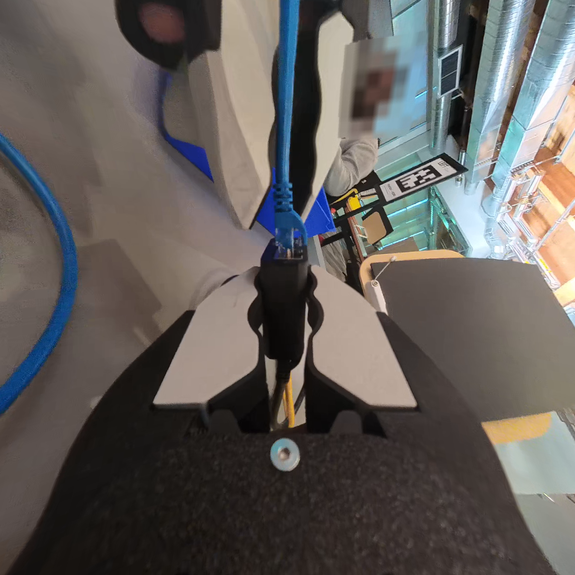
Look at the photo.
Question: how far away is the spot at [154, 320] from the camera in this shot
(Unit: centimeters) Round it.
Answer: ~18 centimeters.

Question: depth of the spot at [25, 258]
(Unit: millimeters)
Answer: ~124 millimeters.

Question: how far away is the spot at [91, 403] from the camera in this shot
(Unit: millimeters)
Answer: ~128 millimeters.

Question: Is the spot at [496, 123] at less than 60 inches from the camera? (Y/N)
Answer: N.

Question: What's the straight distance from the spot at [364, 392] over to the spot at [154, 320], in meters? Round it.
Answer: ~0.16 meters.

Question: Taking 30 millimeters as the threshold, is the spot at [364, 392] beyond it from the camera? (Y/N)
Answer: Y.

